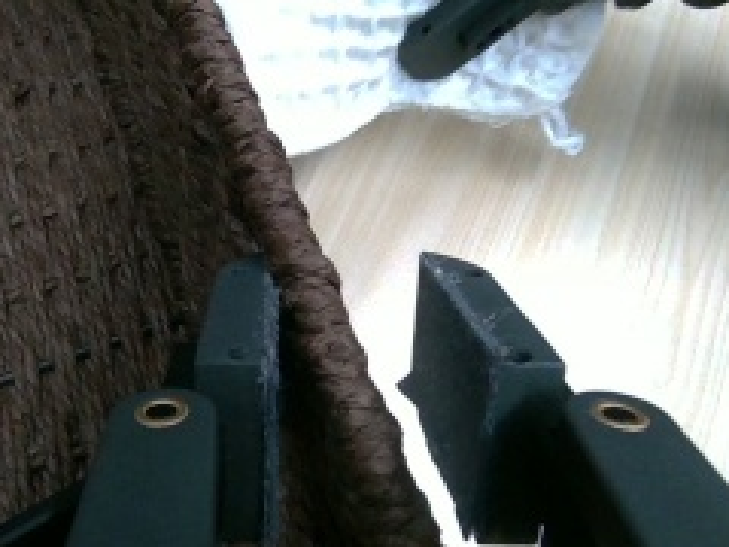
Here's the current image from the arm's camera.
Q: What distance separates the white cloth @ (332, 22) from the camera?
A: approx. 197 mm
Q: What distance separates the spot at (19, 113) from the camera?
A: approx. 213 mm
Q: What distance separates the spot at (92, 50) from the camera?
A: approx. 231 mm
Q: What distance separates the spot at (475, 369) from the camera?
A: approx. 83 mm
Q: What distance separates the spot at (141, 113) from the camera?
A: approx. 202 mm
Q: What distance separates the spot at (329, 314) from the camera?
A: approx. 97 mm
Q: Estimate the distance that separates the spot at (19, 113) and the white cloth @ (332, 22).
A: approx. 111 mm
